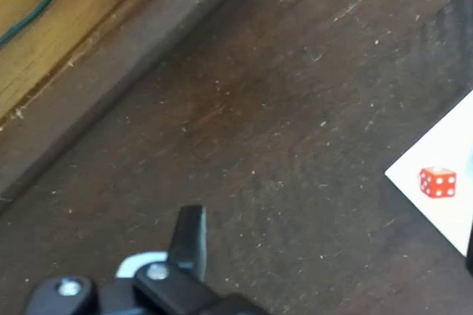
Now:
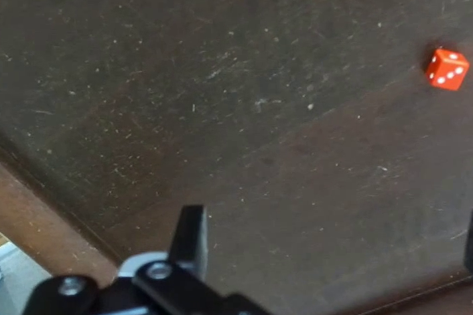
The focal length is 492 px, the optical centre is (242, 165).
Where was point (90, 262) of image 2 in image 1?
out of view
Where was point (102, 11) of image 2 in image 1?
hidden
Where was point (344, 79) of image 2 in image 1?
[303, 306]
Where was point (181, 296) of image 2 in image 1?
on the gripper
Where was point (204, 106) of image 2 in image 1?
out of view
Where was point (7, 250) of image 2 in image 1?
out of view
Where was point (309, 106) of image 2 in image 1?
out of view
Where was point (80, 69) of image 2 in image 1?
out of view
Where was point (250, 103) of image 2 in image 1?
out of view
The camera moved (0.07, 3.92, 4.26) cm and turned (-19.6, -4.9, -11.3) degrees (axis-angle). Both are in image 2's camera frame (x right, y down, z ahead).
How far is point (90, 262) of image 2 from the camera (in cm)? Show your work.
In image 1: out of view, so can't triangulate
Depth by eye ≈ 36.4 cm
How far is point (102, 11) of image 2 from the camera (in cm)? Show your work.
In image 1: hidden, so can't triangulate
Depth by eye ≈ 27.1 cm
